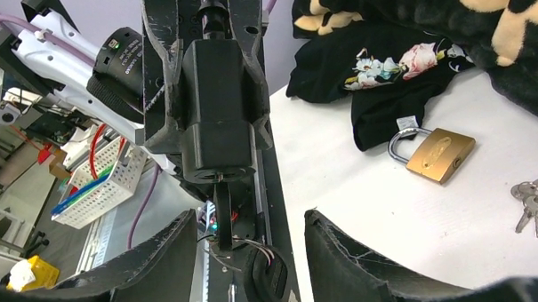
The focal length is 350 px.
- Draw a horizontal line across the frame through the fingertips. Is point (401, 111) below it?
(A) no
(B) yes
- (A)
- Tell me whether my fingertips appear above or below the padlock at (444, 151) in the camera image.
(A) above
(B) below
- (B)
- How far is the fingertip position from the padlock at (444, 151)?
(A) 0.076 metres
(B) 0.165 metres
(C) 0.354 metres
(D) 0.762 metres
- (C)
